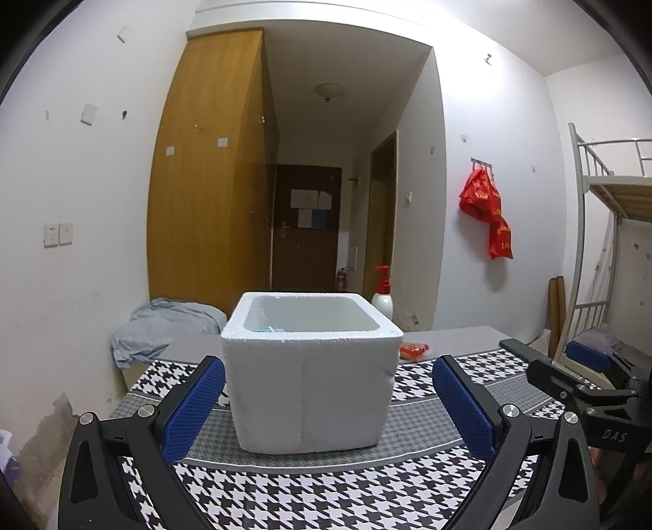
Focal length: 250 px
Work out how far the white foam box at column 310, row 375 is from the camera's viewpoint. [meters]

0.23 meters

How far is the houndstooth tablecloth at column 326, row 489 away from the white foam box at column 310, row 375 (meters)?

0.14 meters

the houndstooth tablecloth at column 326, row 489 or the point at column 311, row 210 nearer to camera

The houndstooth tablecloth at column 326, row 489

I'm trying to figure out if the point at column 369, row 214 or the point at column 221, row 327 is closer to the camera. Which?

The point at column 221, row 327

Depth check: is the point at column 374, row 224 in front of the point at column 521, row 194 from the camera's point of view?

No

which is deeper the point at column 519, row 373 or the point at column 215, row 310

The point at column 215, row 310

